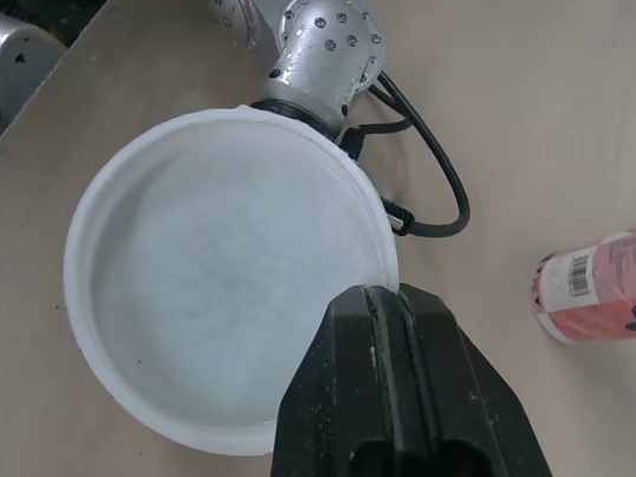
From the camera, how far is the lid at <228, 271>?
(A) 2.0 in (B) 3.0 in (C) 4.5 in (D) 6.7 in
C
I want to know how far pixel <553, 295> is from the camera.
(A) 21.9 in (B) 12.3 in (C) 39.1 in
B
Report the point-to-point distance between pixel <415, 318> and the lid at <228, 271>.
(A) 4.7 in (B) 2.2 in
B
